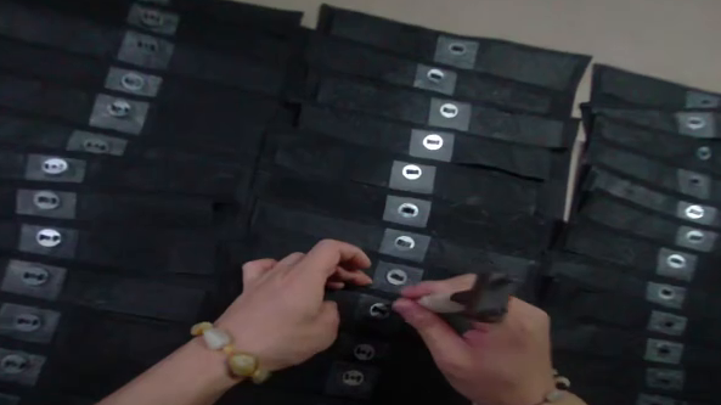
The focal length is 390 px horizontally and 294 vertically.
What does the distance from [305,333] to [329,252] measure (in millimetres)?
76

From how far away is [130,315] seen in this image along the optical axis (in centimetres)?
25.3

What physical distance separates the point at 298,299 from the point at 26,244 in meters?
0.215

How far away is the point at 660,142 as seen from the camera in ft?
1.508

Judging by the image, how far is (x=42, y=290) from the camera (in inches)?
9.66

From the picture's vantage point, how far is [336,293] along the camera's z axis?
0.993 feet

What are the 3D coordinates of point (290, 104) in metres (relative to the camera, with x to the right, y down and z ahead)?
(-0.062, -0.107, 0.366)

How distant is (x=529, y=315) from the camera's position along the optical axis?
0.228m

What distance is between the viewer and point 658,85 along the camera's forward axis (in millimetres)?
491

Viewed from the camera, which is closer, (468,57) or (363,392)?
(363,392)

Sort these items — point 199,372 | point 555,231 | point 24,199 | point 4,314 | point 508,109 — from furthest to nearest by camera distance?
1. point 508,109
2. point 555,231
3. point 24,199
4. point 4,314
5. point 199,372

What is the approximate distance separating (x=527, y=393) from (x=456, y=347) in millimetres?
52

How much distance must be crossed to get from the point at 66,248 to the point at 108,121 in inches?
5.51

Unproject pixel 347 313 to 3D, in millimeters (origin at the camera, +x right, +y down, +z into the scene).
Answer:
(-9, 118, 291)

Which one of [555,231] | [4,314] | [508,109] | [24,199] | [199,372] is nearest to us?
[199,372]

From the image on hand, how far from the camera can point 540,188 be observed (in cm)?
39.7

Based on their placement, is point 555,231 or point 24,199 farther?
point 555,231

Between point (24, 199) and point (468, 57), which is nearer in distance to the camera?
point (24, 199)

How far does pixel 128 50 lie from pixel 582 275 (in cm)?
46.8

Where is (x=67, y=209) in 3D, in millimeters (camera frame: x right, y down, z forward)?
(-224, 6, 279)

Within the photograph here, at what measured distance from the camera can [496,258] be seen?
357 mm

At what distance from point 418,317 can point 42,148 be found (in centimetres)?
33.1

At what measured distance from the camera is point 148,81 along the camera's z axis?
344 millimetres
